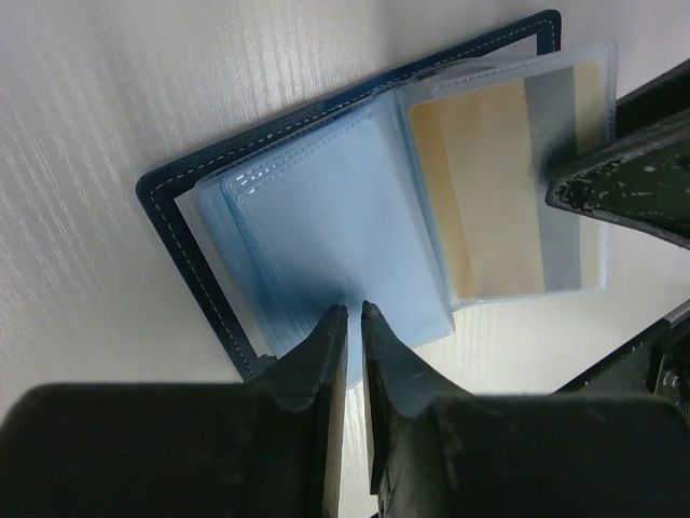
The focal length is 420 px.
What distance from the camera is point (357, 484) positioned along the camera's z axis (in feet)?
0.665

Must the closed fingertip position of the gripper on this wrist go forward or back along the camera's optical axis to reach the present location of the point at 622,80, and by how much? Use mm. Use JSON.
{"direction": "forward", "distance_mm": 51}

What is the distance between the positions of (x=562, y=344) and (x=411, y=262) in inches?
6.23

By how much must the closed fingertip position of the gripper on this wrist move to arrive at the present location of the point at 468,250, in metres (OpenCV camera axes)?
(0.044, -0.023, 0.011)

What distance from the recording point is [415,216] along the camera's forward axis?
0.151 meters

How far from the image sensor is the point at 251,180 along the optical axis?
0.391 ft

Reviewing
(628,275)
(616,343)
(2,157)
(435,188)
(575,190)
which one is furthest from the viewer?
(616,343)

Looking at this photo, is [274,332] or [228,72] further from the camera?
[274,332]

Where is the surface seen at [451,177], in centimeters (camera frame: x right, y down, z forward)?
(3.5, -2.9, 14.7)

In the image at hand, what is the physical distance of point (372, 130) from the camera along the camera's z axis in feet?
0.433

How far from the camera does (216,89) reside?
113 millimetres

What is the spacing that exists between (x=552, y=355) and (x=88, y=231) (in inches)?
9.93

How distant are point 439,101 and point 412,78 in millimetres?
12

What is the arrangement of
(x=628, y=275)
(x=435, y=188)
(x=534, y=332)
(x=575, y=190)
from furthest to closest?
1. (x=628, y=275)
2. (x=534, y=332)
3. (x=435, y=188)
4. (x=575, y=190)

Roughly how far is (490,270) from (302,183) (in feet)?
0.270

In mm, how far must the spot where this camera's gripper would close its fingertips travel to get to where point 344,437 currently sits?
71

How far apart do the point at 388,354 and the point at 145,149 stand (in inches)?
3.20

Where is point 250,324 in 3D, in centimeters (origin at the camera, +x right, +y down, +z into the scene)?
(-3.3, 2.1, 13.8)

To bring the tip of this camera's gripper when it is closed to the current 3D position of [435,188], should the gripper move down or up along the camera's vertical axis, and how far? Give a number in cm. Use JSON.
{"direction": "up", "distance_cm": 4.5}

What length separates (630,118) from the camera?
0.128 metres

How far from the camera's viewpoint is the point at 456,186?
0.484ft

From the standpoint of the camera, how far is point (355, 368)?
0.164 metres

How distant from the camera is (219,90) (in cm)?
11.4

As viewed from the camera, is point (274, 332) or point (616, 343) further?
point (616, 343)

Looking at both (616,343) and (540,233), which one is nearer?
(540,233)

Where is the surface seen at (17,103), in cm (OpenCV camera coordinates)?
(-7.5, -3.5, 9.4)

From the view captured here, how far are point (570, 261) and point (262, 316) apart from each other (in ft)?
0.364
